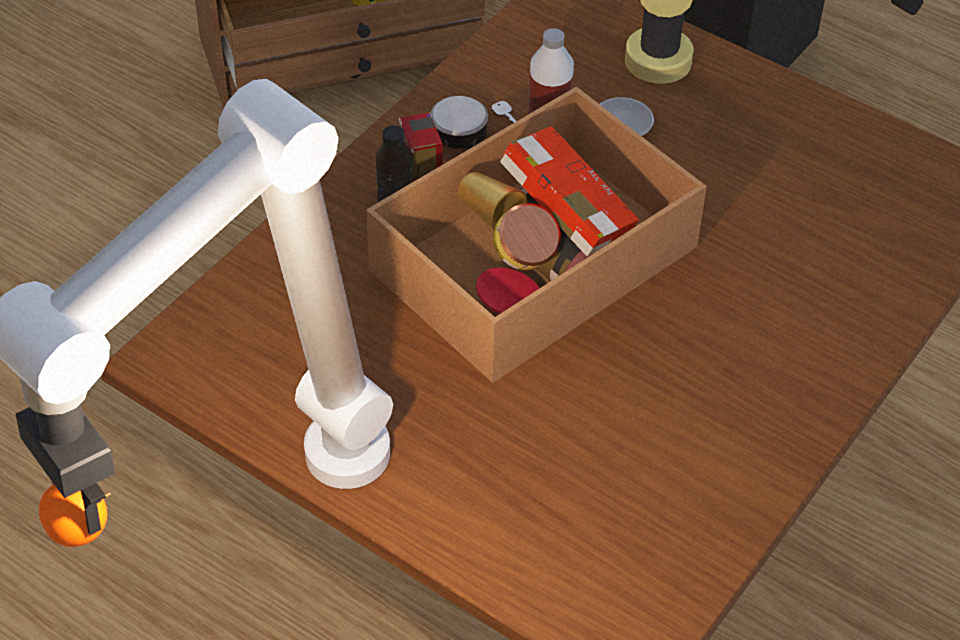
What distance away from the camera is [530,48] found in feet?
9.082

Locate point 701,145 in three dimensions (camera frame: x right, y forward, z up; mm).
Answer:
(327, 2632, 258)

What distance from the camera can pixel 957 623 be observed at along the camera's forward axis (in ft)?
9.761

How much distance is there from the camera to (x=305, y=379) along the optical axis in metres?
2.151

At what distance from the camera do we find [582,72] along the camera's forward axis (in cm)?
273.3

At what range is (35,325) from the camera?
1.655 meters

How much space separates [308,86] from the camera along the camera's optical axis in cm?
378.7

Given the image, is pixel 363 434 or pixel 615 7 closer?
pixel 363 434

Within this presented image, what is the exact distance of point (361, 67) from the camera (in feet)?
11.910

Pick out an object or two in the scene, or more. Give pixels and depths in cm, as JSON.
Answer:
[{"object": "coaster", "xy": [503, 288], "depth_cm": 238.9}, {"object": "box", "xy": [422, 143], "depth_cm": 249.7}]

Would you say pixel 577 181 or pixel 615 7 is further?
pixel 615 7

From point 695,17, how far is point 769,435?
5.046 ft

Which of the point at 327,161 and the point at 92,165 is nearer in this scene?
the point at 327,161

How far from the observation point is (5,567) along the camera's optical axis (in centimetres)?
302.0

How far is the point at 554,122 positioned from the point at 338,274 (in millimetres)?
683

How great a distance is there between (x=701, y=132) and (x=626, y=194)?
7.07 inches

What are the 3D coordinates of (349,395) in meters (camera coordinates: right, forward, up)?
(-0.154, 2.109, -0.089)

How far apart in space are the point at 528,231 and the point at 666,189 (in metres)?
0.243
